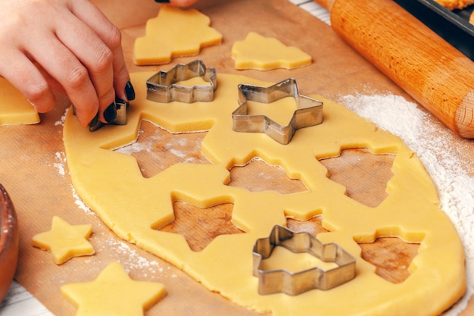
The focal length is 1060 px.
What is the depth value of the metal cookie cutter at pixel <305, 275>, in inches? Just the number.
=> 26.0
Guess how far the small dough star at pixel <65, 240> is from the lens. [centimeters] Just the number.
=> 70.8
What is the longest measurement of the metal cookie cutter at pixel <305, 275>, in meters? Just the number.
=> 0.064
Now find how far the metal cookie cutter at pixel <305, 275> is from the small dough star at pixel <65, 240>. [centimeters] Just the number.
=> 16.6
